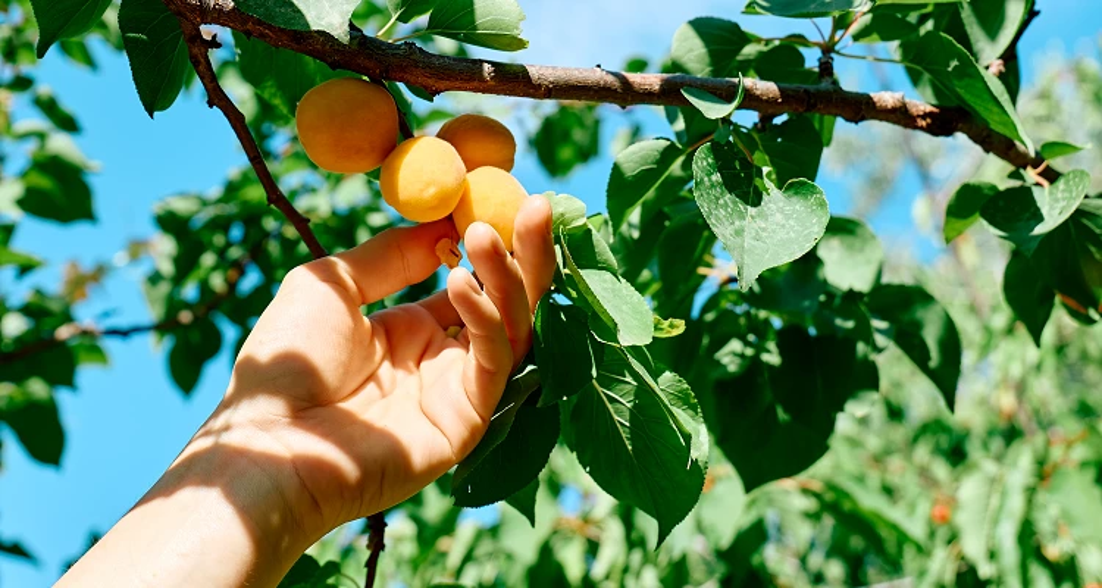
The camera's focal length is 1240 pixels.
Operator: Verify: the spot at (1089, 246) has smaller depth from the camera than the spot at (498, 315).
Robot: No.
Operator: distance the apricot seen at (347, 125) and the green leaf seen at (639, 440)
A rough figure will do.
Robot: Looks like 0.19 m.
Operator: Give the depth of the apricot seen at (347, 125) relative to the camera. A rough figure will do.
Robot: It's about 0.51 m away.
Operator: Distance from the spot at (487, 343) to the spot at (745, 325)? A rough figure will do.
Robot: Somewhere around 0.26 m.
Operator: Looking at this photo, what's the depth of the green leaf seen at (639, 440)? A rough figure will do.
Robot: Looks like 0.55 m.
Operator: Is the spot at (745, 325) nearer to the camera than the spot at (487, 343), or the other way round?
Robot: The nearer one is the spot at (487, 343).
Operator: How far do you reckon the spot at (1089, 246) is from the spot at (498, 315)? A rough figure will do.
Robot: Around 0.37 m, point to point.
